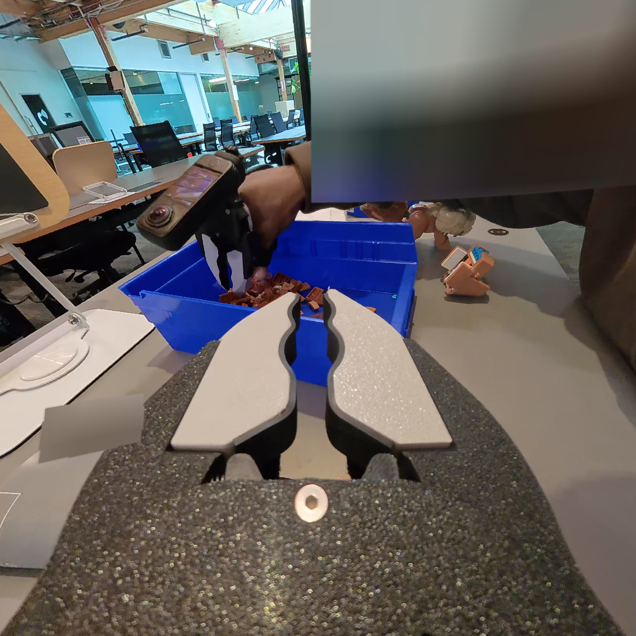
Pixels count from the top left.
What depth would a depth sensor at the camera report for the spot at pixel (272, 164)? Answer in a sentence. -> The spot at pixel (272, 164) lies at roughly 4335 mm from the camera.
What distance separates the spot at pixel (62, 196) from the camera? Answer in a sentence. -> The camera depth at the spot at pixel (62, 196) is 382 mm.
what depth is the spot at pixel (610, 346) at
Answer in a sentence. -> The spot at pixel (610, 346) is at a depth of 292 mm.
